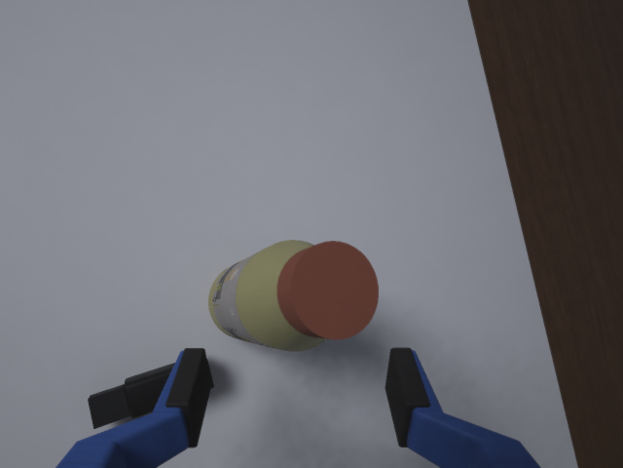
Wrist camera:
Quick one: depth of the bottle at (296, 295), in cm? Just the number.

11.7

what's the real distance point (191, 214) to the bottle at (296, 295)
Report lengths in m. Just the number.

0.123

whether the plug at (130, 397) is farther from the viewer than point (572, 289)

Nope

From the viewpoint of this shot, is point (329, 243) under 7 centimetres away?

Nope

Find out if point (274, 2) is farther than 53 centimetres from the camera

Nope

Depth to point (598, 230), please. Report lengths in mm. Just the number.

1705

